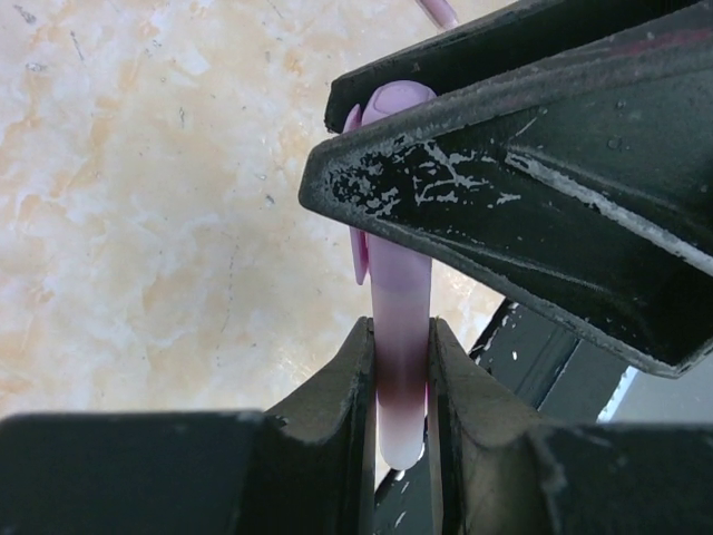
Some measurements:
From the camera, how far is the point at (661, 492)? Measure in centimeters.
About 2.9 cm from the camera.
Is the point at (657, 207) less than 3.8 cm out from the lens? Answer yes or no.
No
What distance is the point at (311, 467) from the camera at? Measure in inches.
Its depth is about 1.9 in.
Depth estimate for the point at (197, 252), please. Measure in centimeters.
Somewhere near 27.5 cm.
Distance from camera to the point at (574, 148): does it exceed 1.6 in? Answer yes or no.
Yes
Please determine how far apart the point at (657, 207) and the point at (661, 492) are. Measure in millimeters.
roughly 62 mm
